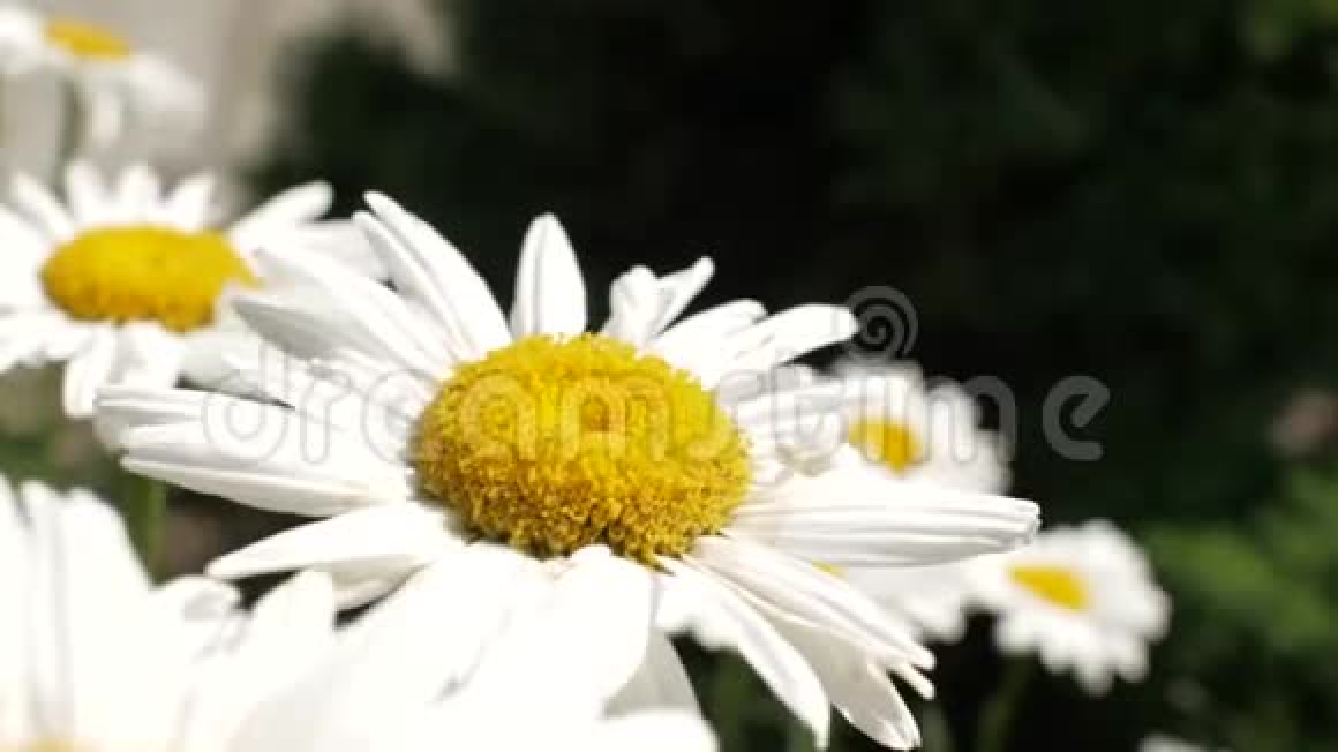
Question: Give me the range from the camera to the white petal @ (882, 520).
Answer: 0.19 m.

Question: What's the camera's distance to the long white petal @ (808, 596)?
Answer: 0.18 m.

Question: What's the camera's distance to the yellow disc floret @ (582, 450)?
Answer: 0.19 m.

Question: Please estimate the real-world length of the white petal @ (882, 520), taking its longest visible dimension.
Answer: 0.02 m.

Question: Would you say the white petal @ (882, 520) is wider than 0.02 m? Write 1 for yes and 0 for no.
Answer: 0

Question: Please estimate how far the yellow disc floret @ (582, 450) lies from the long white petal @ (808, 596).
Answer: 0.02 m.

